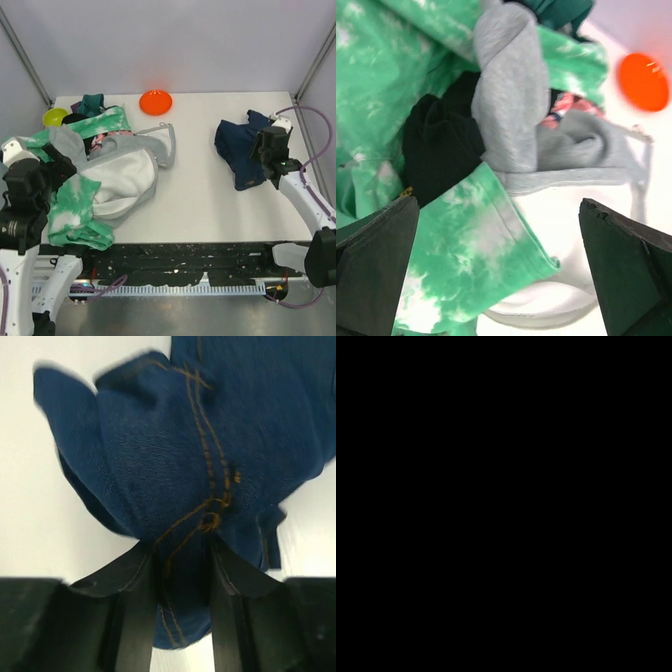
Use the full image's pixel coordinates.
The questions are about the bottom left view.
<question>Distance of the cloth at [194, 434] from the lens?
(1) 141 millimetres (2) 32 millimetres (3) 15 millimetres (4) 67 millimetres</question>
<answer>(1) 141 millimetres</answer>
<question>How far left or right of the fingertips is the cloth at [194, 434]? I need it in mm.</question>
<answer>Right 6 millimetres</answer>
